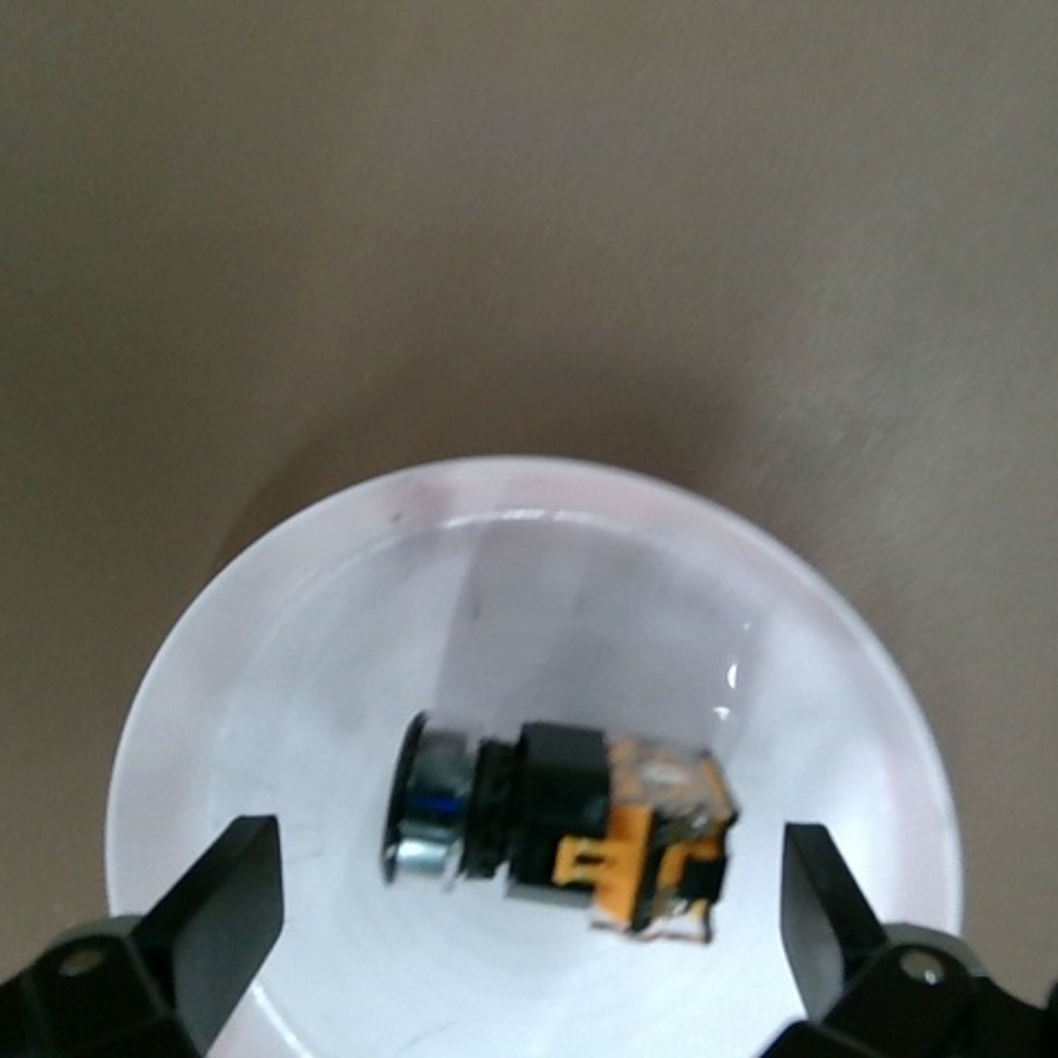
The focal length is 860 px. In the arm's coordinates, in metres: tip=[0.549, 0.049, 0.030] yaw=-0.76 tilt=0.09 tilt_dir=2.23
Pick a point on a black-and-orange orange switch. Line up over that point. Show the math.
Black-and-orange orange switch: pixel (567, 825)
Spot straight below the gripper: (540, 842)
Gap right in the picture ≈ 0.005 m
Gap up in the picture ≈ 0.003 m
Picture right, in the arm's axes = (cos(yaw), sin(yaw)) = (cos(-0.76), sin(-0.76)) = (0.725, -0.689)
Picture up, in the arm's axes = (-sin(yaw), cos(yaw)) = (0.689, 0.725)
Move = gap right × picture right + gap up × picture up = 0.005 × (0.725, -0.689) + 0.003 × (0.689, 0.725) = (0.006, -0.001) m
New position = tip + move = (0.549, 0.049) + (0.006, -0.001) = (0.555, 0.048) m
Distance to move = √(0.006² + (-0.001)²) = 0.006 m
Lined up before the move (within 0.02 m)? 0.006 < 0.02, so yes
